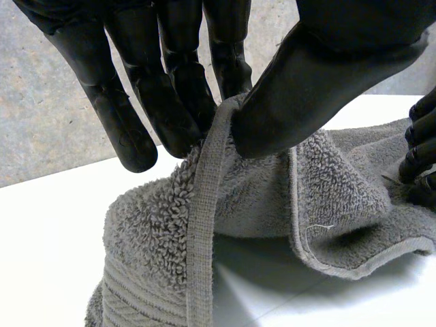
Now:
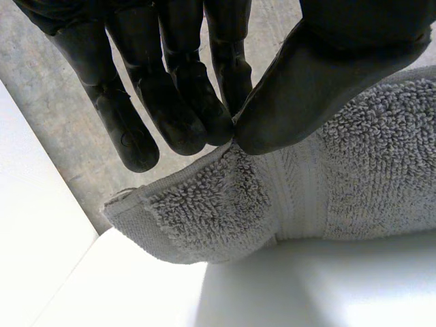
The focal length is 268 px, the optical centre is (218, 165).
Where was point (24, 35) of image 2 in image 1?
out of view
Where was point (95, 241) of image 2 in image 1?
out of view
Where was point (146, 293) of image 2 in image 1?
out of view
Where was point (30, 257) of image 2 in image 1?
out of view
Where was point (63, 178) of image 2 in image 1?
out of view
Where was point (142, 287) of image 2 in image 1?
out of view
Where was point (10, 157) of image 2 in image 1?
out of view
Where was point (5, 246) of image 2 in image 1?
out of view
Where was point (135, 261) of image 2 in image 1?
out of view
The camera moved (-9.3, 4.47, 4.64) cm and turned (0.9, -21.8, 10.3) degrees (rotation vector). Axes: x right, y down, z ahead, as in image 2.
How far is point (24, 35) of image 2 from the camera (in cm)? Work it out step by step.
Same point in image 1: out of view, so can't triangulate
Depth by eye: about 52.7 cm
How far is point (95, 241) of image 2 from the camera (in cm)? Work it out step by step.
Same point in image 1: out of view, so can't triangulate
Depth by eye: about 57.3 cm
